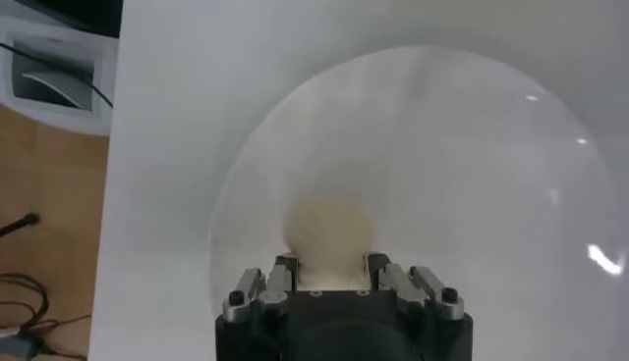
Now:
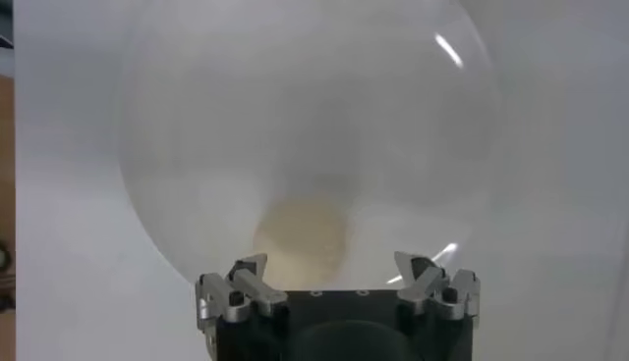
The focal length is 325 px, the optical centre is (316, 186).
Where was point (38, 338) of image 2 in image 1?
out of view
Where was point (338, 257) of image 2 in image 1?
out of view
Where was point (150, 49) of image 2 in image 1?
[247, 172]
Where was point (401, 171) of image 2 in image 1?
[502, 295]
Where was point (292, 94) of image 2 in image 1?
[388, 213]
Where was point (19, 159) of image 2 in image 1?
[101, 277]
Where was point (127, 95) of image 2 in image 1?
[220, 220]
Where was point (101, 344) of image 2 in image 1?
out of view
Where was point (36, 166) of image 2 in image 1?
[118, 284]
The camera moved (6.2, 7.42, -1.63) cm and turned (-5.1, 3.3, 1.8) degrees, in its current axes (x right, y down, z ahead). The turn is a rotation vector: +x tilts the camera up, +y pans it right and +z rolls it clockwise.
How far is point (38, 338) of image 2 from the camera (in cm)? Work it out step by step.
Match in image 1: out of view, so can't triangulate
Depth ≈ 27.5 cm
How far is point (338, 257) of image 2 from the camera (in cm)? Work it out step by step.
Match in image 1: out of view, so can't triangulate
Depth ≈ 29.5 cm
